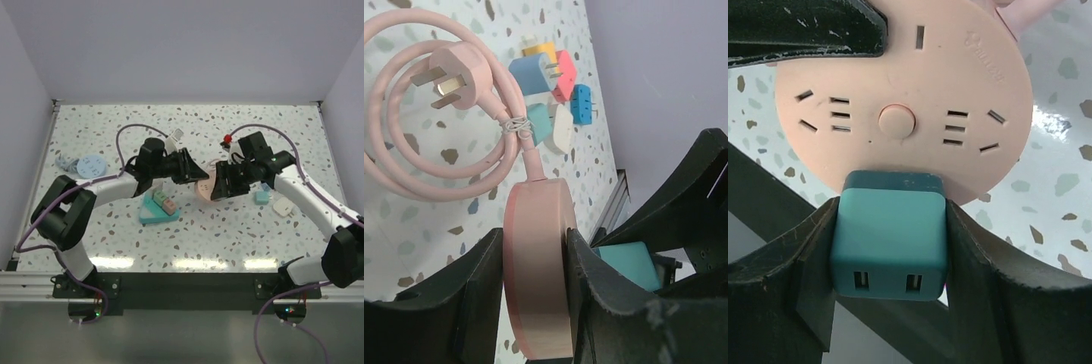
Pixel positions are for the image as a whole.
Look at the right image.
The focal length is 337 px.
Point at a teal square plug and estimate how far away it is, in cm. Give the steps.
Position in the image: (888, 211)
Opposite edges: (887, 298), (892, 172)
Size in the image = √((892 − 887)² + (298 − 172)²) = 126 px
Actual size ≈ 4.8 cm
Depth = focal length × actual size / size in the image = 337 × 4.8 / 126 = 12.8 cm
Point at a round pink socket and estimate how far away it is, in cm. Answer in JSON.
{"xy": [905, 100], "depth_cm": 12.6}
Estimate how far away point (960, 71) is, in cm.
11.6
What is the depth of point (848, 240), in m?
0.11
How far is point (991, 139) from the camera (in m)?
0.13
